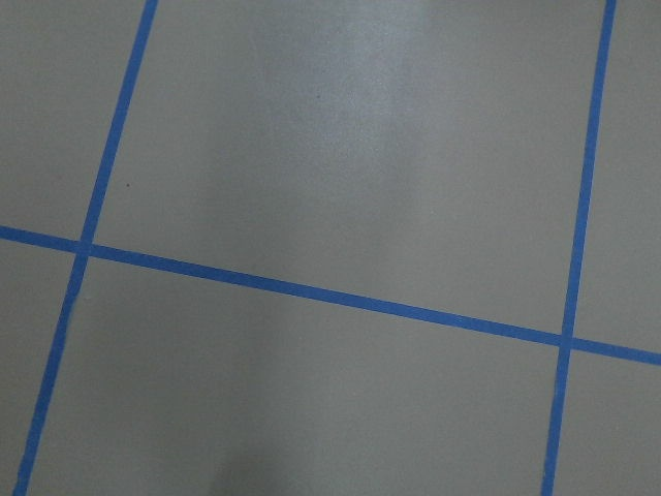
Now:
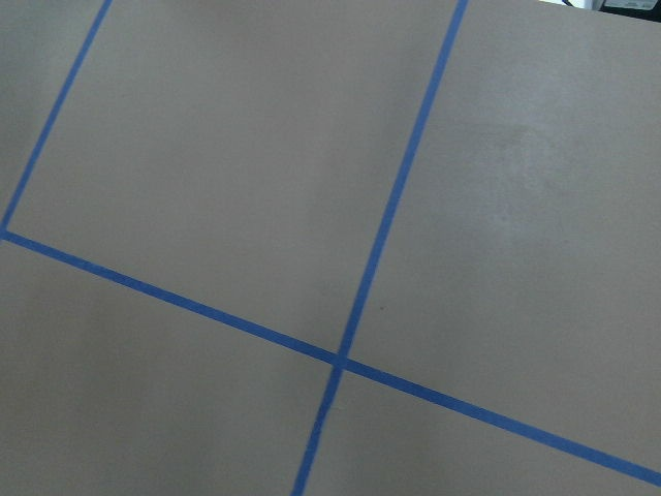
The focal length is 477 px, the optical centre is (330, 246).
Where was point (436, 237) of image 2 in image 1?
[183, 101]
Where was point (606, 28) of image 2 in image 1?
out of view
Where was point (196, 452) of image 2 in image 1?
out of view
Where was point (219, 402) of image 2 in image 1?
out of view
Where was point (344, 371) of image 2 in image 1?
[89, 258]
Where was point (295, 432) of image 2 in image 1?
[38, 332]
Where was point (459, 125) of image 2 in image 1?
out of view
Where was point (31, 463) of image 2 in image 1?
out of view
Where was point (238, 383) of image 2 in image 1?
out of view
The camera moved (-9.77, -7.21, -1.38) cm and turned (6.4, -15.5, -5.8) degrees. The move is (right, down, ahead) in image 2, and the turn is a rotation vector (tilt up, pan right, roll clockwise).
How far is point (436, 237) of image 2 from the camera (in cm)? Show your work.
Match in image 1: (183, 101)
Lens distortion: small
Corrected for the turn = (183, 101) rotated by (-6.4, 15.5, 5.8) degrees = (330, 155)
Shift in x = 330 − 436 = -106 px
Pixels from centre = 330 − 330 = 0 px
Depth = (focal length × move right − pixels from centre × move ahead) ÷ shift = (477 × (-9.77) − 0 × (-1.38)) ÷ (-106) = (-4660.29 − 0) ÷ (-106) = -4660.29 ÷ (-106) = 44.0 cm
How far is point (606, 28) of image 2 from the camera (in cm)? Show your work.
Match in image 1: out of view, so can't triangulate
Depth ≈ 46.1 cm
